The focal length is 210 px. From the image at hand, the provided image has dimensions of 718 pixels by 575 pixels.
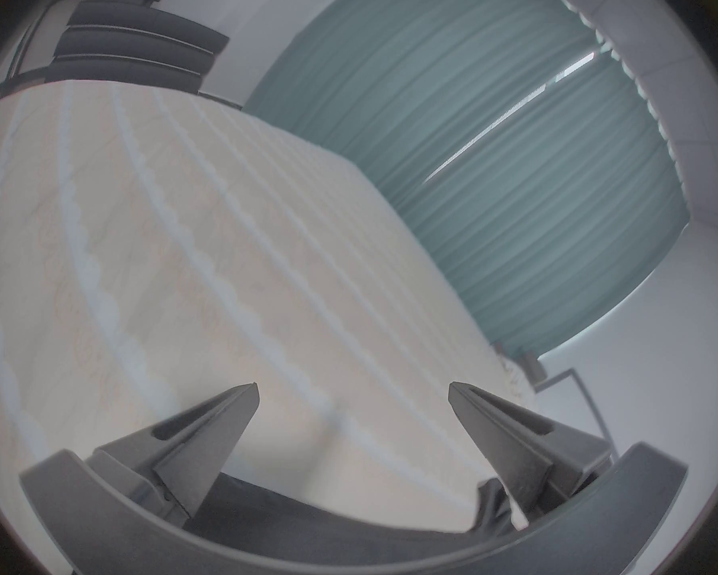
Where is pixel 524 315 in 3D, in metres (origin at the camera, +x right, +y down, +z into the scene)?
(1.320, 0.224, 1.383)

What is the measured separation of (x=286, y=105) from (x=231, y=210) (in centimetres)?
198.0

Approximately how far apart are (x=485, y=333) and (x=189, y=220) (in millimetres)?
1895

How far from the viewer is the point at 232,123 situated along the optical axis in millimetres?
298

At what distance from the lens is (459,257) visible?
1.394 metres

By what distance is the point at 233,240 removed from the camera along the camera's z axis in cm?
17.3

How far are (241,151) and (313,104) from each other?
164.9 centimetres

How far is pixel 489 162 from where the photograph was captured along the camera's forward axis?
3.638 ft

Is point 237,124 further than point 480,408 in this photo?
Yes

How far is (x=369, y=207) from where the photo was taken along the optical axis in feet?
2.238

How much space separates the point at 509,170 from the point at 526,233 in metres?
0.441

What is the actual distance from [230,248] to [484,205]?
1516 mm

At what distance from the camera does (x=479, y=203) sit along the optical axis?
1.227 m

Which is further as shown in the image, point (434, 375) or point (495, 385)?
point (495, 385)

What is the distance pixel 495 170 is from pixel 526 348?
1468mm

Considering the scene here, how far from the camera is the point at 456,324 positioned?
0.692 meters

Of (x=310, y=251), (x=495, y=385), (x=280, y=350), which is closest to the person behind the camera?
(x=280, y=350)

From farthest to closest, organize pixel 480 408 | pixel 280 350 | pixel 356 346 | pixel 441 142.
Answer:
pixel 441 142
pixel 356 346
pixel 280 350
pixel 480 408

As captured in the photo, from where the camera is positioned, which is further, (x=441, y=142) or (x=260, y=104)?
(x=260, y=104)

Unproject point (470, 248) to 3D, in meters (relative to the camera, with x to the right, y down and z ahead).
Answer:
(0.790, -0.272, 1.348)

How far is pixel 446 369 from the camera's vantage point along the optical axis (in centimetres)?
38.4

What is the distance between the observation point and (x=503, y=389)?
0.775 m

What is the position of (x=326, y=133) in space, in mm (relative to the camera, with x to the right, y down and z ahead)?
(-248, -1200, 1375)
